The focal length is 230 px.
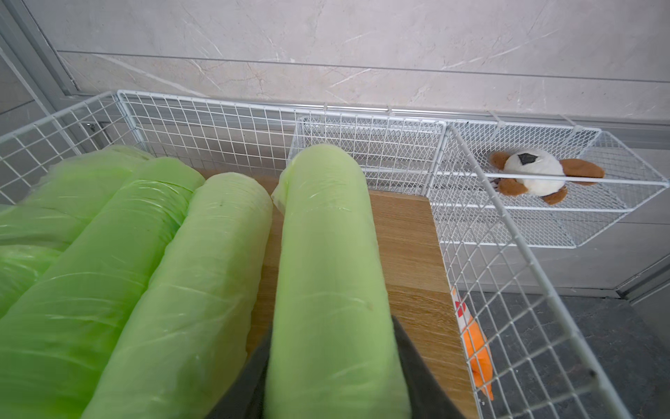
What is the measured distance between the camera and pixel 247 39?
295 millimetres

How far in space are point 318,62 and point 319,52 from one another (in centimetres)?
1.0

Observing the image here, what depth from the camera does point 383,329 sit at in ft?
0.23

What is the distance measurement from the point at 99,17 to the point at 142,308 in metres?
0.38

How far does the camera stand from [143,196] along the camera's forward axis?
14.0 centimetres

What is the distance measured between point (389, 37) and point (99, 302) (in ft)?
1.12

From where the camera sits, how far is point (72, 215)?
0.443 feet

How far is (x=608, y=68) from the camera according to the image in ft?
1.00

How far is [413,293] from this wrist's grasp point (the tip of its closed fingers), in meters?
0.08

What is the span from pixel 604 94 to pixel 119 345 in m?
0.55

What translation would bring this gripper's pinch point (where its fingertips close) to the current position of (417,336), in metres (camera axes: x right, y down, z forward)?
(0.049, 0.025, 0.044)

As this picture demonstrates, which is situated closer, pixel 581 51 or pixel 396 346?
pixel 396 346

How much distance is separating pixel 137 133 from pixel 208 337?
234 mm

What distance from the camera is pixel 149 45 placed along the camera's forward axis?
0.30m

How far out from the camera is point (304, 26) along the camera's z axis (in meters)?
0.28

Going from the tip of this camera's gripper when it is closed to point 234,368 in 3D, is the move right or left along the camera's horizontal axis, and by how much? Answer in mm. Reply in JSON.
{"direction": "left", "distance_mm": 45}

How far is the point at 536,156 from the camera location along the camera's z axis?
294mm

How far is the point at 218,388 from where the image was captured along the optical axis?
0.09 meters

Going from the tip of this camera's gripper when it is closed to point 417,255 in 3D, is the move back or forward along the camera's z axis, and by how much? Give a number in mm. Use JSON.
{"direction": "forward", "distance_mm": 84}

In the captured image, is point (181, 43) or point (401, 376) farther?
point (181, 43)

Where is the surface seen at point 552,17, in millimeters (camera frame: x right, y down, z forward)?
(255, -200, 273)

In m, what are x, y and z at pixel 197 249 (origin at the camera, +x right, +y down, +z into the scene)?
(-0.068, 0.023, 0.116)

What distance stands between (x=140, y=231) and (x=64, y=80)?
37.7cm

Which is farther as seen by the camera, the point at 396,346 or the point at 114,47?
the point at 114,47

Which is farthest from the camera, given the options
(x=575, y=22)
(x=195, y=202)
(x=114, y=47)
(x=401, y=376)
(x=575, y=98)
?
(x=575, y=98)

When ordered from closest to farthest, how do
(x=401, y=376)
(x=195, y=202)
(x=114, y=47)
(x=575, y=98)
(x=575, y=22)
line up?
1. (x=401, y=376)
2. (x=195, y=202)
3. (x=575, y=22)
4. (x=114, y=47)
5. (x=575, y=98)

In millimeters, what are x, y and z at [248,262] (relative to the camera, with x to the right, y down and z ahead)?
(-47, 32, 130)
